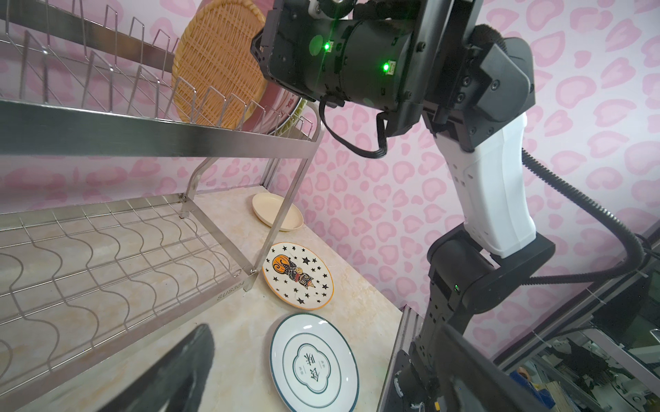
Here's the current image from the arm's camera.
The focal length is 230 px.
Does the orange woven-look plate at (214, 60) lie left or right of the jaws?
Left.
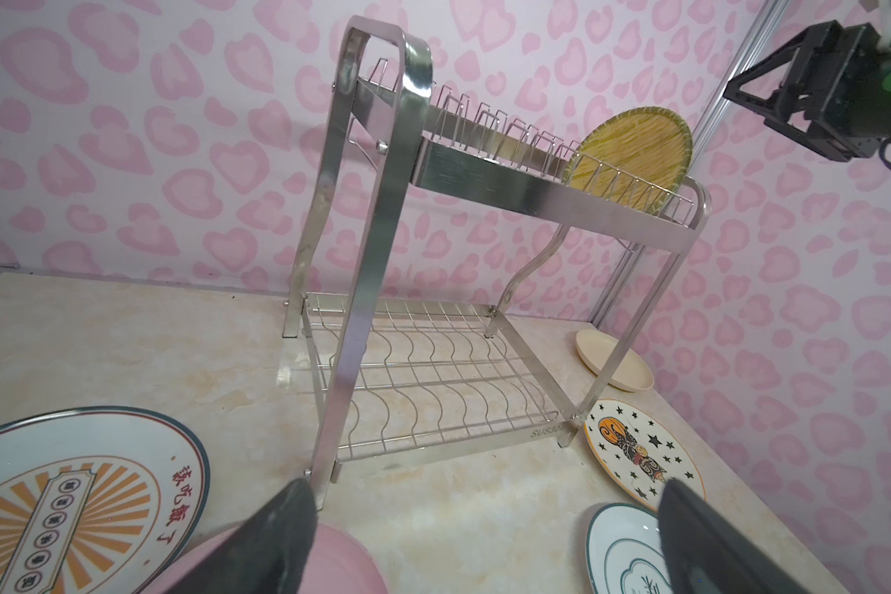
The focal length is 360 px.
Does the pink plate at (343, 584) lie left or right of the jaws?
Left.
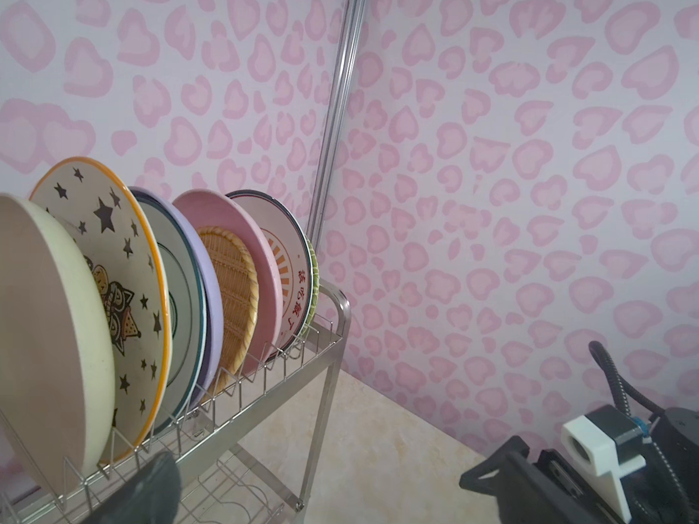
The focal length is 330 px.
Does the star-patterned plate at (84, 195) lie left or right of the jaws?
Left.
